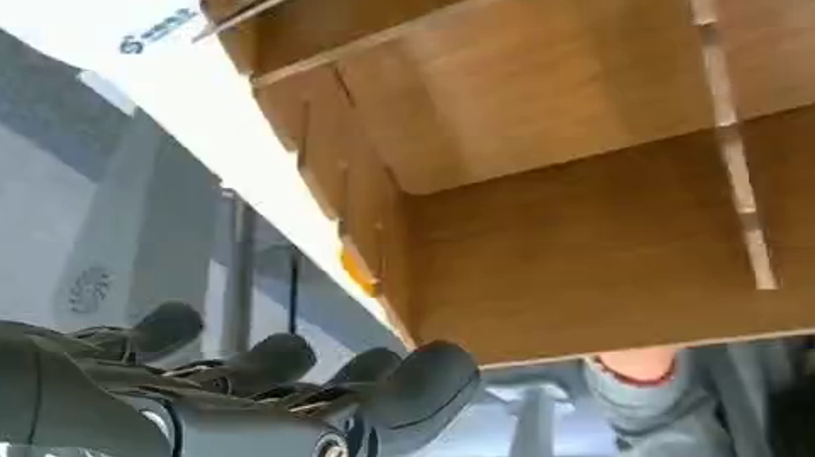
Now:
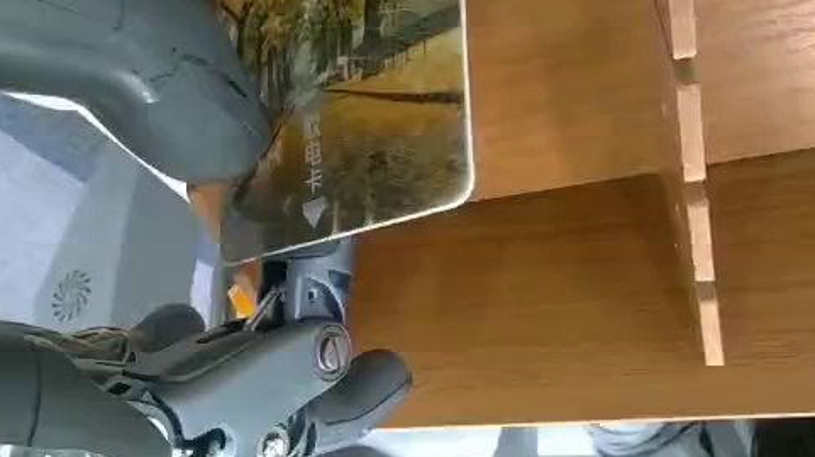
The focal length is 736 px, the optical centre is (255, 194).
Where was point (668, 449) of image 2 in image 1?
[682, 422]
